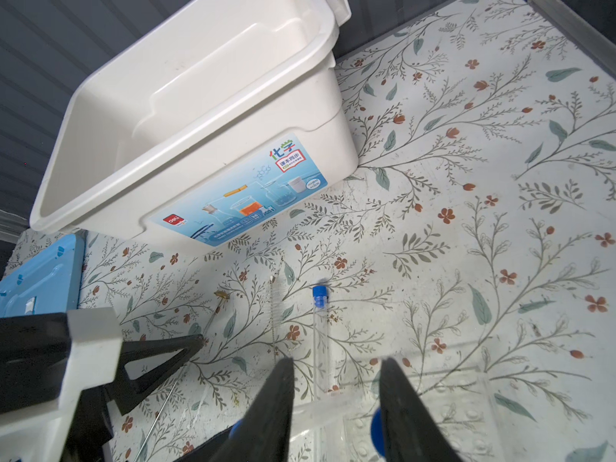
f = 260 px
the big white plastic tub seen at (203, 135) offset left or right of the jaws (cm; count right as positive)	-10.3
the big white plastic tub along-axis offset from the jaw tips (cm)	15.3
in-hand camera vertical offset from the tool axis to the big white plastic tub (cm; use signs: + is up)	5.4
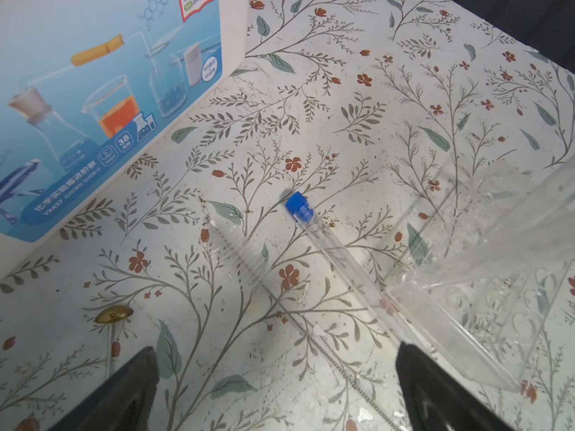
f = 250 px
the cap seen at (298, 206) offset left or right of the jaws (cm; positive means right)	1.7
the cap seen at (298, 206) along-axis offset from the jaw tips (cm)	10.9
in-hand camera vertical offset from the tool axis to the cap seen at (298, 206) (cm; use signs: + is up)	1.3
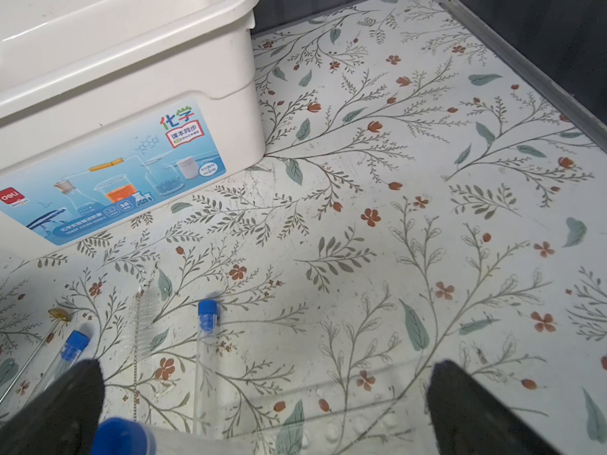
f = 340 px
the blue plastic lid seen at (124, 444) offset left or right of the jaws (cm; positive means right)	-4.0
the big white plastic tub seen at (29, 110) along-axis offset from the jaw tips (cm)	16.0
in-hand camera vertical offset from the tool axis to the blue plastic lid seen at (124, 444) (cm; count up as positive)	-1.8
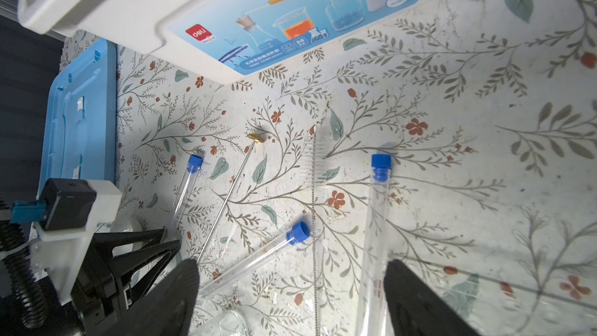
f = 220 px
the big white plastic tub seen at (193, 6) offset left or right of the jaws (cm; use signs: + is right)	-6.6
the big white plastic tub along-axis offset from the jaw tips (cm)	11.9
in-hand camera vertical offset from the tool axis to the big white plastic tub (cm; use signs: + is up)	9.7
